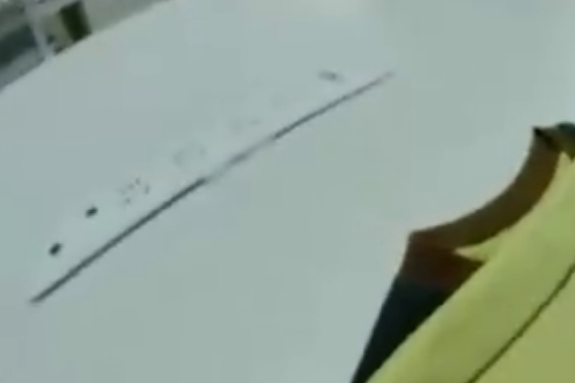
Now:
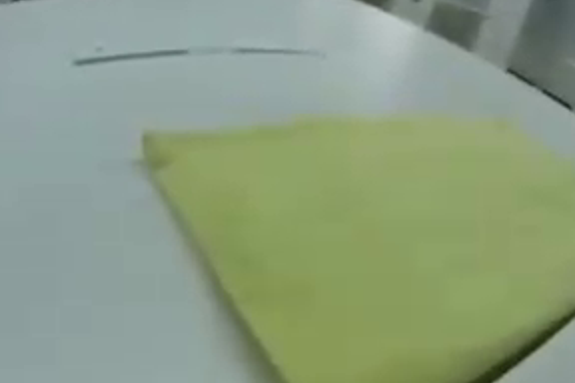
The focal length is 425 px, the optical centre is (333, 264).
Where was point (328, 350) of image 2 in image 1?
out of view
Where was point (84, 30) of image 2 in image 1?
[19, 180]
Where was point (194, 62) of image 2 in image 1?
[227, 212]
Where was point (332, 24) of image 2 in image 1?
[346, 4]
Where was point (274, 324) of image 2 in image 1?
out of view
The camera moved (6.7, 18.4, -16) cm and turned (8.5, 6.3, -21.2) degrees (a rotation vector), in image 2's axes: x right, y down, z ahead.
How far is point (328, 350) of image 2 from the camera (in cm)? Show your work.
Match in image 1: out of view, so can't triangulate
Estimated depth ≈ 15.0 cm
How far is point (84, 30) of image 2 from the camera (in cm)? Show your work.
Match in image 1: (19, 180)
Lens distortion: too large to triangulate
Estimated depth ≈ 44.0 cm
